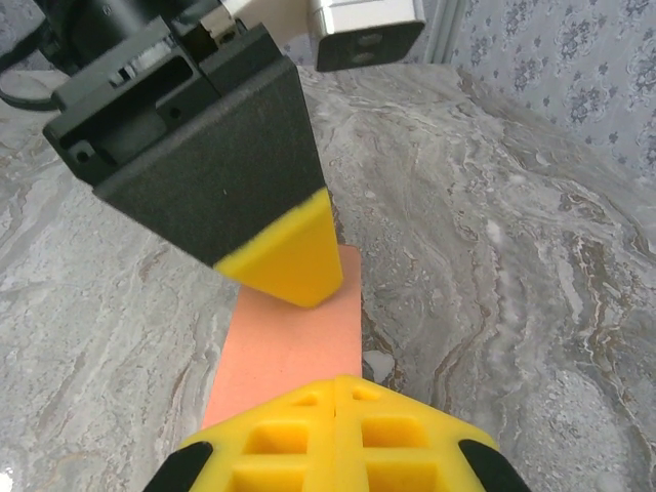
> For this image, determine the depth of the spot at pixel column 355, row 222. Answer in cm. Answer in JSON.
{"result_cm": 33.7}
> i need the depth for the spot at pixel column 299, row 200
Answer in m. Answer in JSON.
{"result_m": 0.104}
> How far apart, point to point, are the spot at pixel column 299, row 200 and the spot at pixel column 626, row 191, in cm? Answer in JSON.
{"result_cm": 46.6}
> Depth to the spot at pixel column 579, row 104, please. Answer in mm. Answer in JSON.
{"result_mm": 531}
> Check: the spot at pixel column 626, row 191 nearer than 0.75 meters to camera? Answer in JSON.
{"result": true}
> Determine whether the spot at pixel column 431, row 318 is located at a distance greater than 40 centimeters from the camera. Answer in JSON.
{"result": false}
